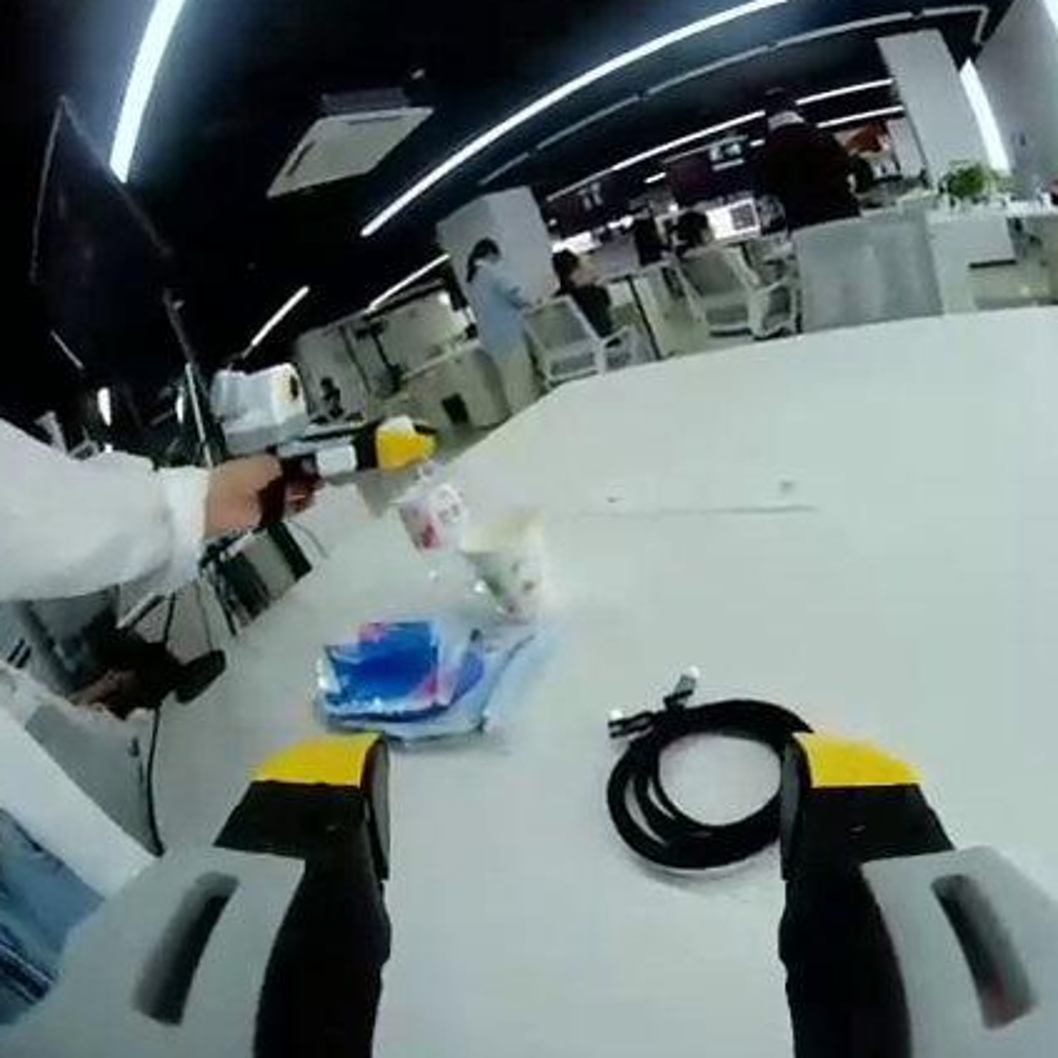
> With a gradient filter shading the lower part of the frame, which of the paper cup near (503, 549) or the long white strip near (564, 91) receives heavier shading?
the paper cup
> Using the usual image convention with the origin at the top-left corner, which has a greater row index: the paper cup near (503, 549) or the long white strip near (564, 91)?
the paper cup
